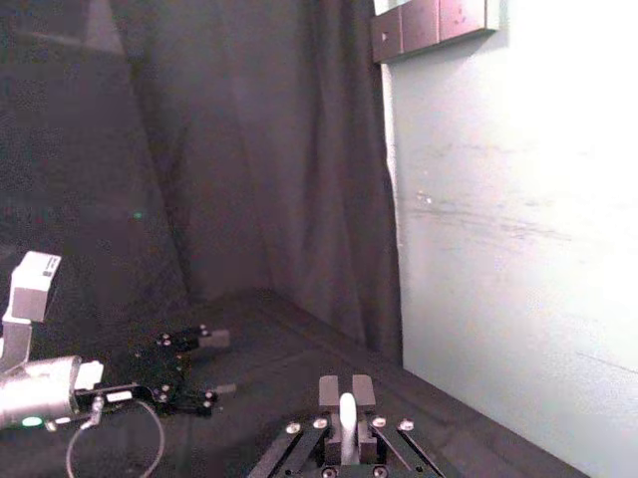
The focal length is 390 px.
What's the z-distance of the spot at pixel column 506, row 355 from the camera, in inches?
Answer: 30.5 in, roughly.
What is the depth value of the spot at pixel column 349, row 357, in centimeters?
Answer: About 60.5 cm.
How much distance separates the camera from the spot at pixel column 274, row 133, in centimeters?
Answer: Its depth is about 85.4 cm.
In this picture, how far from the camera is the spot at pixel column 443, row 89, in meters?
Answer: Estimated at 0.756 m.
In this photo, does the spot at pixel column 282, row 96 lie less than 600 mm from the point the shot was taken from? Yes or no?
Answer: no
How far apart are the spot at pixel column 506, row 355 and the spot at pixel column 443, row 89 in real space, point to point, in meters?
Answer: My estimate is 0.538 m.
